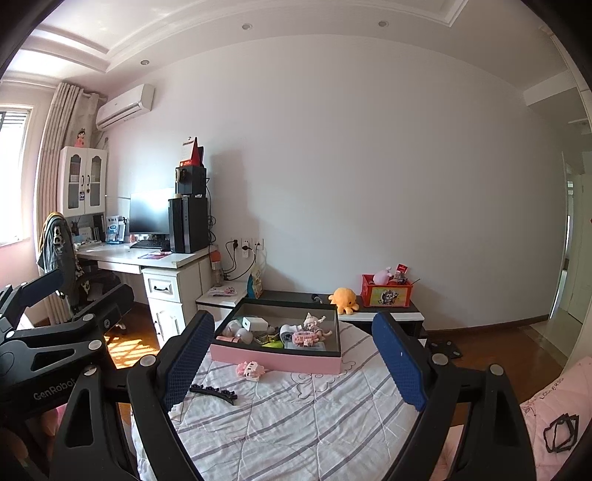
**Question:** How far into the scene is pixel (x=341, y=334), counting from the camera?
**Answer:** 56.7 centimetres.

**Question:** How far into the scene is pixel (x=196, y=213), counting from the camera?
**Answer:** 142.5 centimetres.

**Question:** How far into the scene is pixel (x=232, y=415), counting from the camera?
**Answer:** 29.9 centimetres.

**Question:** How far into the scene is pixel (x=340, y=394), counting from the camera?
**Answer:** 35.6 centimetres.

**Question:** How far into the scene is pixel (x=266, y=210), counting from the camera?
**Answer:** 160.4 centimetres.

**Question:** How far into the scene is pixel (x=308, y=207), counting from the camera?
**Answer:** 156.4 centimetres.

